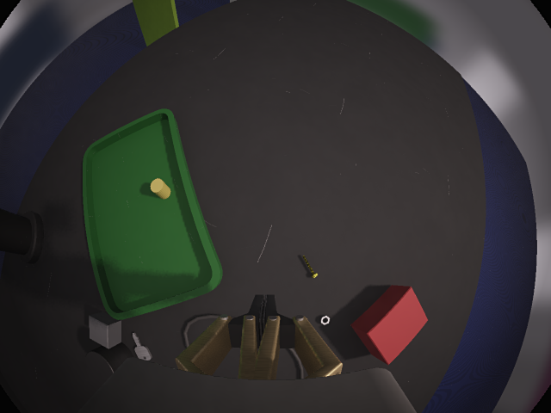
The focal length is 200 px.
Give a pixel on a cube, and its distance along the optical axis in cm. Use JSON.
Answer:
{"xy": [105, 329], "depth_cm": 13.8}

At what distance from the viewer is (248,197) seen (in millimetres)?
232

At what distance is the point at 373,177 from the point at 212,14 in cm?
58.0

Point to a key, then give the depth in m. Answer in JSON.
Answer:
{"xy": [141, 349], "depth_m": 0.162}

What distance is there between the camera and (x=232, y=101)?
26.9 cm

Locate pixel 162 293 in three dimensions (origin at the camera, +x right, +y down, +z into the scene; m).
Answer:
(-0.125, 0.096, 0.187)

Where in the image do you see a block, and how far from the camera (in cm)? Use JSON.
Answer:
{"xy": [390, 323], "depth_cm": 17.1}

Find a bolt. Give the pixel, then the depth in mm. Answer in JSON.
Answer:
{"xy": [311, 269], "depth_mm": 214}

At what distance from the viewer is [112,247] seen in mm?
191

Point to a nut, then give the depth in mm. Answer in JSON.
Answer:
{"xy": [326, 321], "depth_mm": 201}

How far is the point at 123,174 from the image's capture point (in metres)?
0.22

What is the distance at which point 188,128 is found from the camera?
0.814 feet

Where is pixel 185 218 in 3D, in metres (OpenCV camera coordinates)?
(-0.101, 0.014, 0.213)

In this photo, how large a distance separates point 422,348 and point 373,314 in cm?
14.8

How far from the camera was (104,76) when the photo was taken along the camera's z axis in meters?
1.12

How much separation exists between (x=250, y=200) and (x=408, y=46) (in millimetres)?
776

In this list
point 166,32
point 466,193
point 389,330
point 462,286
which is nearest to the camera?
point 389,330

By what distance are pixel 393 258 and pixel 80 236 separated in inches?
16.84

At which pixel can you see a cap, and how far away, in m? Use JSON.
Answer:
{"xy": [160, 188], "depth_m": 0.195}

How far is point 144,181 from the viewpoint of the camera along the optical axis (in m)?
0.22

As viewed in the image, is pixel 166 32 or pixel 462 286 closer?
pixel 462 286

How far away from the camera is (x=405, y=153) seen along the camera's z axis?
0.29m

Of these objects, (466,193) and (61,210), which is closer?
(61,210)
